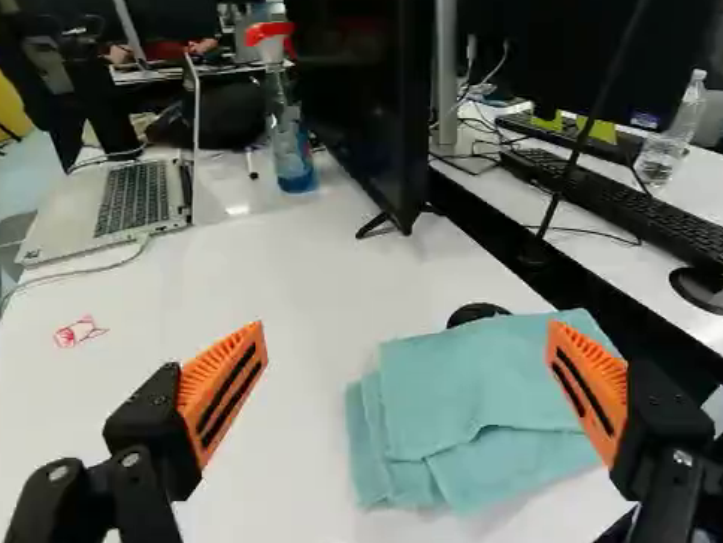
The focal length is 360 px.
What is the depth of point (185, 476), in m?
0.12
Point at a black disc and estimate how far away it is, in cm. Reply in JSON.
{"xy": [710, 290], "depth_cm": 43.8}
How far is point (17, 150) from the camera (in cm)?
299.7
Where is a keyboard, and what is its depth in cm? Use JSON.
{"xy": [136, 189], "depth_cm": 65.6}
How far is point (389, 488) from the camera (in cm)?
25.6
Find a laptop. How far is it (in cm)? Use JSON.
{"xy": [109, 204], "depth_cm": 61.1}
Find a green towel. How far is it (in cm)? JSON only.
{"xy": [465, 401], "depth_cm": 29.6}
